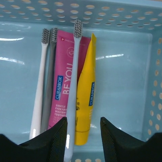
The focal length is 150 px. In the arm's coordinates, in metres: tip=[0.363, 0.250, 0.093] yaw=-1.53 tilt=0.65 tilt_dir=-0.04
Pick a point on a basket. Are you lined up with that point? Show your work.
Basket: at (143, 10)
Where the gripper would land if lowered vertically: (81, 107)
Offset right in the image ~ 0.058 m
Offset up in the image ~ 0.106 m
Image right, in the arm's axes = (cos(yaw), sin(yaw)) = (cos(-1.53), sin(-1.53)) = (0.041, -0.999)
Image up, in the arm's axes = (-sin(yaw), cos(yaw)) = (0.999, 0.041)
Move = offset right * image right + offset up * image up = 0.058 * (0.041, -0.999) + 0.106 * (0.999, 0.041) = (0.108, -0.054) m
Goal = tip + move = (0.363, 0.250) + (0.108, -0.054) = (0.471, 0.196) m
Length of the move = sqrt(0.108**2 + (-0.054)**2) = 0.121 m
Lined up (within 0.02 m)? 0.121 >= 0.02, so no
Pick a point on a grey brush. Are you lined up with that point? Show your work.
Grey brush: at (49, 84)
Where the gripper would land if lowered vertically: (81, 107)
Offset right in the image ~ -0.044 m
Offset up in the image ~ 0.028 m
Image right, in the arm's axes = (cos(yaw), sin(yaw)) = (cos(-1.53), sin(-1.53)) = (0.041, -0.999)
Image up, in the arm's axes = (-sin(yaw), cos(yaw)) = (0.999, 0.041)
Move = offset right * image right + offset up * image up = -0.044 * (0.041, -0.999) + 0.028 * (0.999, 0.041) = (0.026, 0.045) m
Goal = tip + move = (0.363, 0.250) + (0.026, 0.045) = (0.389, 0.295) m
Length of the move = sqrt(0.026**2 + 0.045**2) = 0.052 m
Lined up (within 0.02 m)? 0.052 >= 0.02, so no
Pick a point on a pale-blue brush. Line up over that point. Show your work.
Pale-blue brush: at (73, 77)
Where the gripper would land if lowered vertically: (81, 107)
Offset right in the image ~ -0.010 m
Offset up in the image ~ 0.038 m
Image right, in the arm's axes = (cos(yaw), sin(yaw)) = (cos(-1.53), sin(-1.53)) = (0.041, -0.999)
Image up, in the arm's axes = (-sin(yaw), cos(yaw)) = (0.999, 0.041)
Move = offset right * image right + offset up * image up = -0.010 * (0.041, -0.999) + 0.038 * (0.999, 0.041) = (0.038, 0.012) m
Goal = tip + move = (0.363, 0.250) + (0.038, 0.012) = (0.401, 0.262) m
Length of the move = sqrt(0.038**2 + 0.012**2) = 0.040 m
Lined up before moving (within 0.02 m)? 0.040 >= 0.02, so no
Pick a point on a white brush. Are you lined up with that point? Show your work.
White brush: at (38, 95)
Where the gripper would land if lowered vertically: (81, 107)
Offset right in the image ~ -0.060 m
Offset up in the image ~ 0.013 m
Image right, in the arm's axes = (cos(yaw), sin(yaw)) = (cos(-1.53), sin(-1.53)) = (0.041, -0.999)
Image up, in the arm's axes = (-sin(yaw), cos(yaw)) = (0.999, 0.041)
Move = offset right * image right + offset up * image up = -0.060 * (0.041, -0.999) + 0.013 * (0.999, 0.041) = (0.011, 0.060) m
Goal = tip + move = (0.363, 0.250) + (0.011, 0.060) = (0.374, 0.310) m
Length of the move = sqrt(0.011**2 + 0.060**2) = 0.061 m
Lined up (within 0.02 m)? 0.061 >= 0.02, so no
